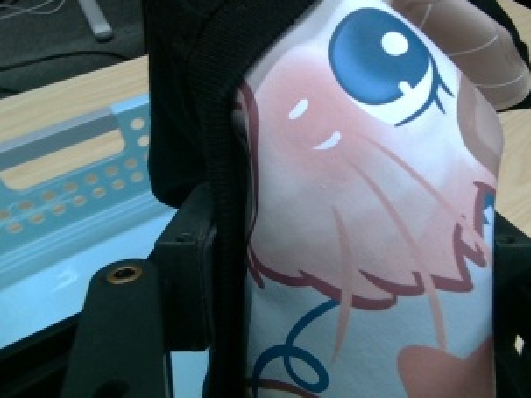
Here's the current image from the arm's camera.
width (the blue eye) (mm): 20
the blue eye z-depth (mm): 62
